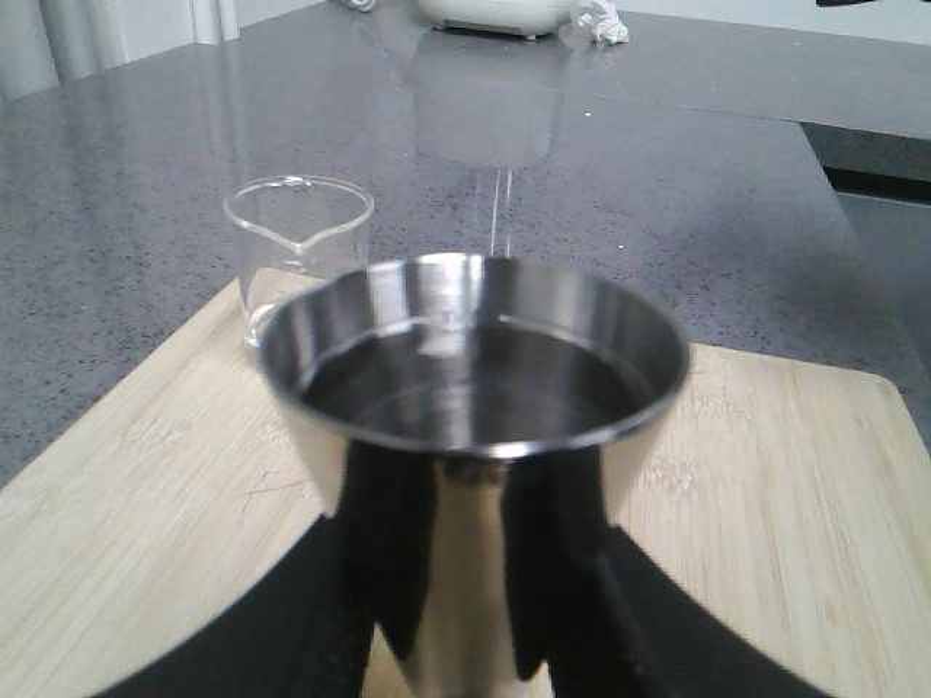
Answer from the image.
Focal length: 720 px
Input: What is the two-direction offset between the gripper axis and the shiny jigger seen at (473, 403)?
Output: 0.1 cm to the right / 2.5 cm up.
